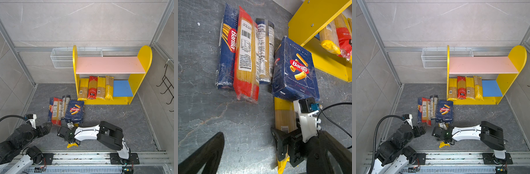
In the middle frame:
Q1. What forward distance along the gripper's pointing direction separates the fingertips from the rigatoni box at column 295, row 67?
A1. around 24.7cm

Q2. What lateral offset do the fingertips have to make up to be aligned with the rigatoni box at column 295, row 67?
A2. right: 7.9cm

